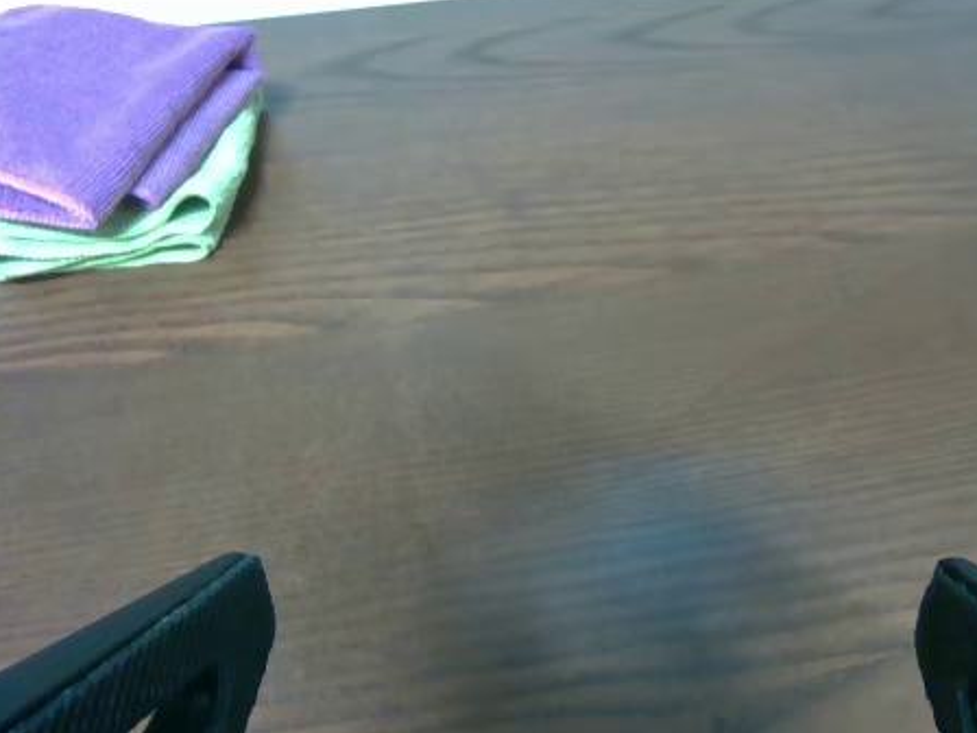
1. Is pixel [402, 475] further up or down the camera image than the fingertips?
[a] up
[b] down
a
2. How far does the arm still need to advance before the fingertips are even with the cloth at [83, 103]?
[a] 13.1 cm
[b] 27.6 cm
b
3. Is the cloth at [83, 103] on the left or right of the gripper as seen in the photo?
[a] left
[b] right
a
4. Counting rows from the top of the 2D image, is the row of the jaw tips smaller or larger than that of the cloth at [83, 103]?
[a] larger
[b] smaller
a
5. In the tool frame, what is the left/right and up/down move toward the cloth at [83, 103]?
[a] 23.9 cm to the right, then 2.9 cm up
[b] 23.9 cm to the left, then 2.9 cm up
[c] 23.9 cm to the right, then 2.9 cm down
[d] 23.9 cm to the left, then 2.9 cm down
b
